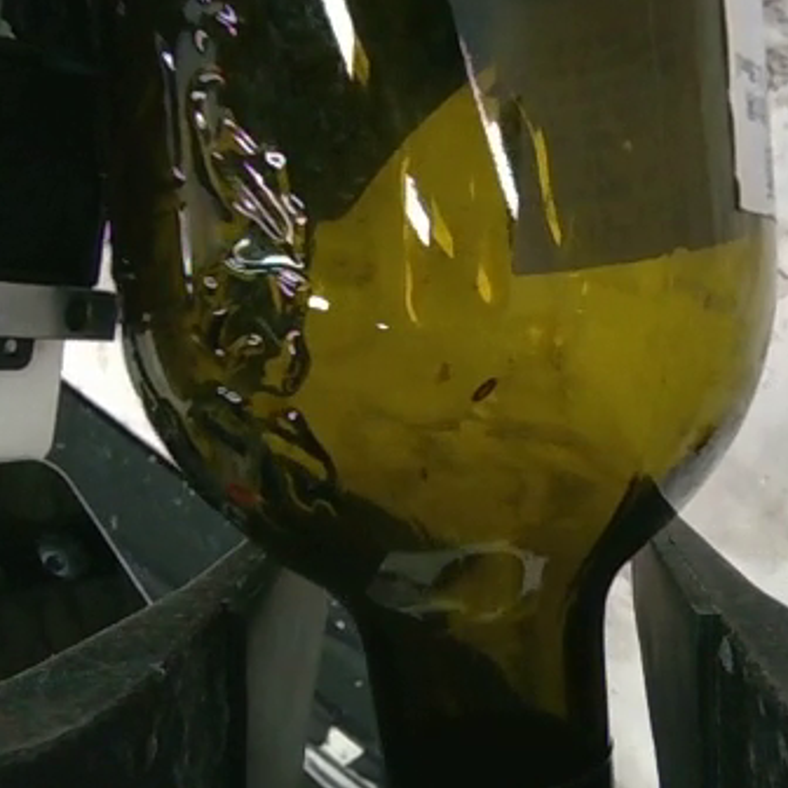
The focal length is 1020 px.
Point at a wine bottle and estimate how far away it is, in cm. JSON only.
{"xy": [444, 195], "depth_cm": 9.4}
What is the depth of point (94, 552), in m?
0.178
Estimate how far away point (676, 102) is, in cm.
10.0
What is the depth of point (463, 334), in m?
0.097
